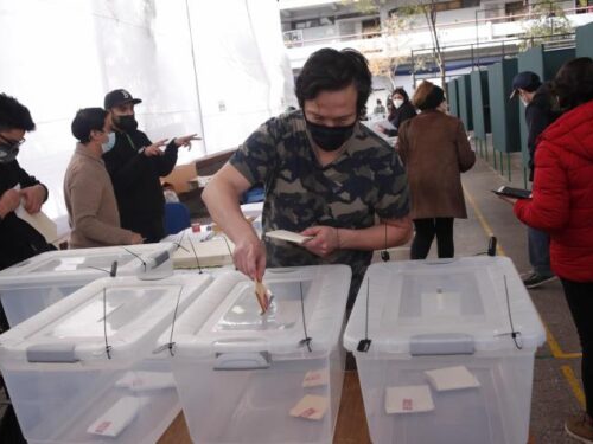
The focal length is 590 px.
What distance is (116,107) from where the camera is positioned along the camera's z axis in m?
3.91

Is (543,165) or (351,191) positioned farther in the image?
(543,165)

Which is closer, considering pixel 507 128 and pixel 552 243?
pixel 552 243

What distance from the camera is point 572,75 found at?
90.2 inches

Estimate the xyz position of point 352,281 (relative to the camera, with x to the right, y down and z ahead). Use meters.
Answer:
(0.17, 0.18, 1.76)

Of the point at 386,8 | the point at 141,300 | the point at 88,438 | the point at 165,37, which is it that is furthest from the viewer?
the point at 386,8

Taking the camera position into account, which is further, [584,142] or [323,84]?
[584,142]

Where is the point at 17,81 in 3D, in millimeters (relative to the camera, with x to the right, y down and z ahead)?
(-2377, -1201, 5021)

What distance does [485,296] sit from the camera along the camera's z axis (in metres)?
1.40

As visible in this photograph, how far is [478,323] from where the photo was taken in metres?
1.24

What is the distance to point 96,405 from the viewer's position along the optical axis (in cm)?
149

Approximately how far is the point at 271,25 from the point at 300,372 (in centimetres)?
1251

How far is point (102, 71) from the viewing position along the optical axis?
614cm

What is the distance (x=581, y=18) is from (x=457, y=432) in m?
27.9

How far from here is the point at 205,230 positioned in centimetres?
377

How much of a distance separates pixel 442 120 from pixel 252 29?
789 centimetres

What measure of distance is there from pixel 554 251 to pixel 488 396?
1.35 meters

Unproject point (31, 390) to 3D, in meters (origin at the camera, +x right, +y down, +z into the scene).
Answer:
(-0.64, 0.41, 1.43)

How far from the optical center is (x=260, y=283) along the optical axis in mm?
1381

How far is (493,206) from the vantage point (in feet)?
26.0

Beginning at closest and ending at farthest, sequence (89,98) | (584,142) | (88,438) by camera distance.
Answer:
(88,438) → (584,142) → (89,98)

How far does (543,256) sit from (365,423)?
3.66 m

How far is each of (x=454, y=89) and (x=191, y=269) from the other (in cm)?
1572
